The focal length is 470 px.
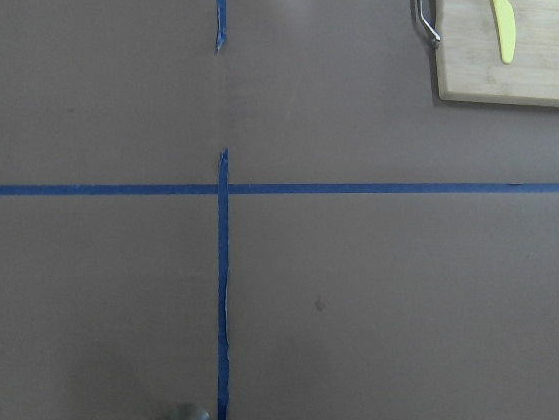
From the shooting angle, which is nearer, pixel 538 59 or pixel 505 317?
pixel 505 317

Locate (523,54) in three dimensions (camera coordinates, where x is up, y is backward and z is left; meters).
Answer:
(0.169, -0.501, -0.265)

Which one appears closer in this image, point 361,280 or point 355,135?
point 361,280

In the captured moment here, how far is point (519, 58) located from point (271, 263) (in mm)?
347

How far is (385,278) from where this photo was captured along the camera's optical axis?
0.451 m

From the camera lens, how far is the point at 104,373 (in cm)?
40.7

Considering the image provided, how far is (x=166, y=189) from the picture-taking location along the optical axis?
1.468 feet

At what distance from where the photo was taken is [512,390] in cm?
44.0

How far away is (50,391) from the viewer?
400 millimetres

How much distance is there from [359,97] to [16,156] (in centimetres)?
33.8

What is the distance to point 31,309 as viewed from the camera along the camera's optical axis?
1.354ft

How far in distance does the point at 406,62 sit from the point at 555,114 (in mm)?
178

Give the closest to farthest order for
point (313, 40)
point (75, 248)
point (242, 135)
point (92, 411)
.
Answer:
point (92, 411)
point (75, 248)
point (242, 135)
point (313, 40)

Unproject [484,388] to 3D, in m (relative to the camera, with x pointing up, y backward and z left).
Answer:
(-0.172, -0.438, -0.197)

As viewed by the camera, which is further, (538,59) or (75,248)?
(538,59)

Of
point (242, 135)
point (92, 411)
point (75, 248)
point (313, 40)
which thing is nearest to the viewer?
point (92, 411)

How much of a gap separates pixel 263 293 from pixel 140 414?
0.487 ft

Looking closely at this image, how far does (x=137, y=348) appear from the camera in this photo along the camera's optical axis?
0.414 meters

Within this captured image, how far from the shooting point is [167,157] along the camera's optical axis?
454 millimetres

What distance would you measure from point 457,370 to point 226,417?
221 mm

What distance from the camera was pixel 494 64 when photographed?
494 millimetres

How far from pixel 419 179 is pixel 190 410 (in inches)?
12.24

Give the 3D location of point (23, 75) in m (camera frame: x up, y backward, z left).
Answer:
(0.129, -0.457, 0.245)
